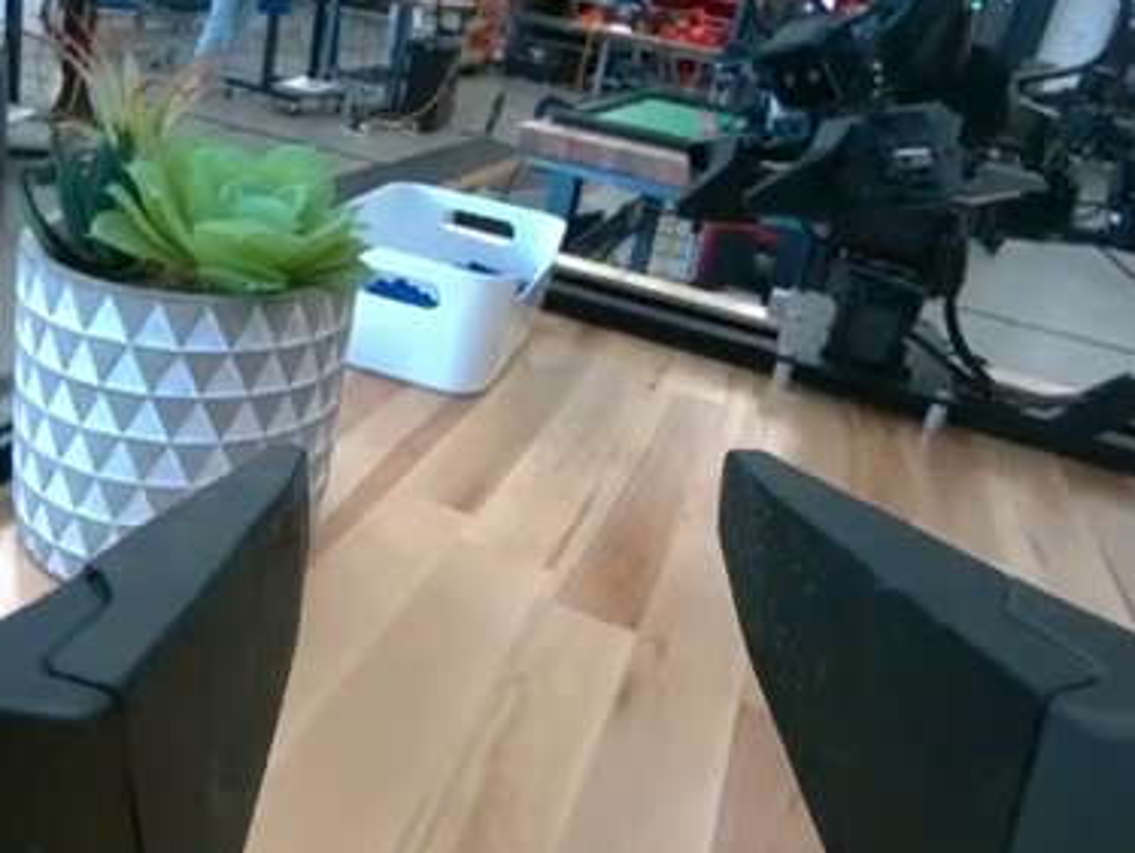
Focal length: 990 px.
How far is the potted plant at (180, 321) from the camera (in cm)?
35.6
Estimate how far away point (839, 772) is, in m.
0.083
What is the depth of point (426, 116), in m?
5.415
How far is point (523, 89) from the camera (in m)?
5.312
